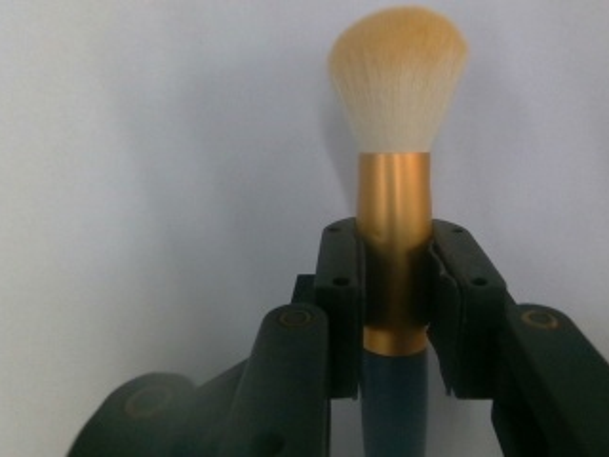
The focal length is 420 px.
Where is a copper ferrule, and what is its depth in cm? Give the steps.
Pixel: (392, 214)
Endpoints: (393, 153), (393, 355)
Apparent span = 355 - 153 = 202 px
Real span ≈ 4.0 cm
Distance from the camera = focal length · real span / apparent span = 420 · 4.0 / 202 = 8.3 cm
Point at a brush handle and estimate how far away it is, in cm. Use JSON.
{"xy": [392, 376], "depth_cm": 8.4}
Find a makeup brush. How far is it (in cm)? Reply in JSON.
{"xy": [396, 59], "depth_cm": 6.7}
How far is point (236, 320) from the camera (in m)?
0.124
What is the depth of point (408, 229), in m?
0.078
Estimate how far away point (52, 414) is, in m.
0.126
